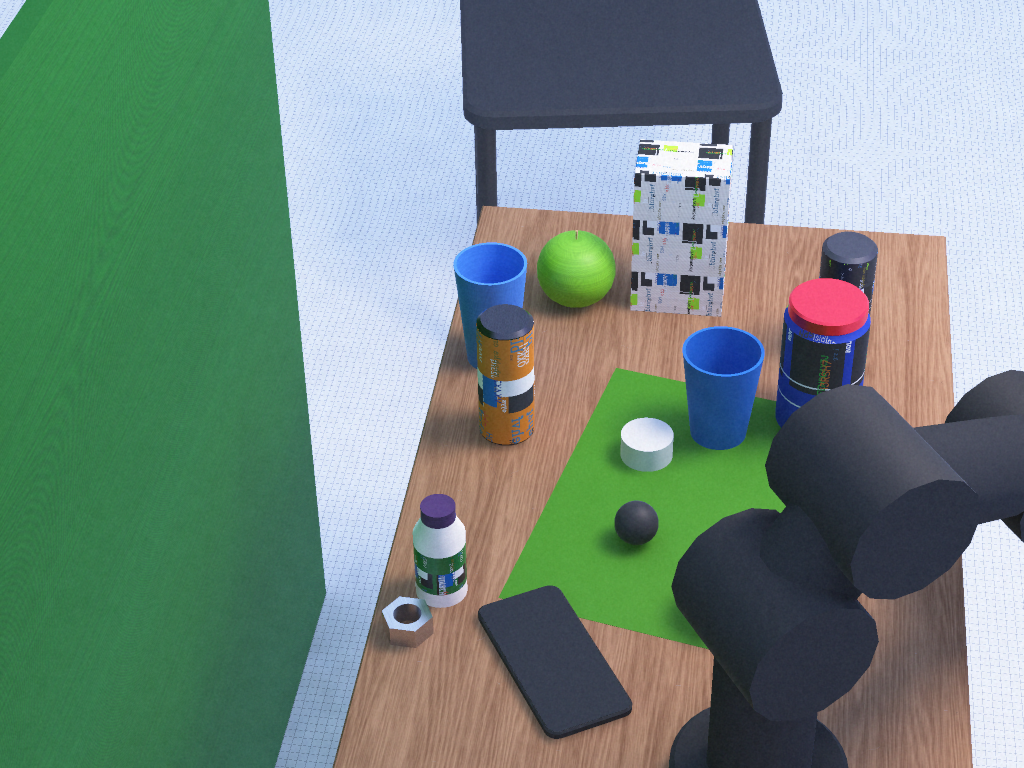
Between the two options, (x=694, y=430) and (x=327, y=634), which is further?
(x=327, y=634)

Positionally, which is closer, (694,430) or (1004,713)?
(694,430)

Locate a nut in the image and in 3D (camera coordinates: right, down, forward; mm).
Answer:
(407, 613), at (-90, 197, 1744)

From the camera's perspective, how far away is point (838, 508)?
139.1 cm

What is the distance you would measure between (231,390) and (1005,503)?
873mm

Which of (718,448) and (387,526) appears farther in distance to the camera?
(387,526)

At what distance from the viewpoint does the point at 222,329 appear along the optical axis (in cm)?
205.4

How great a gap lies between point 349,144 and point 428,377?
2.223 ft

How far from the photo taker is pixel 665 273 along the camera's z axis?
2059 millimetres

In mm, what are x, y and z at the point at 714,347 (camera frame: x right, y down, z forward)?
(191, -34, 1918)

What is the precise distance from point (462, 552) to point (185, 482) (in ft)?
1.17

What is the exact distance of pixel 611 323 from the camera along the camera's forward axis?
207.8cm

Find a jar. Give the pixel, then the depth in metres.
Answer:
[821, 342], 1.844 metres

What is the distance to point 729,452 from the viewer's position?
1.92 meters

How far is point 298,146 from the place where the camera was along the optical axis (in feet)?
11.65

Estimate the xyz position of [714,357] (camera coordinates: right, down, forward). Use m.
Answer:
(0.192, -0.025, 1.923)

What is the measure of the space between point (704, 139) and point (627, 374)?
5.294 ft

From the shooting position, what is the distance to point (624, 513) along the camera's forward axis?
1800mm

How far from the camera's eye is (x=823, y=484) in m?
1.41
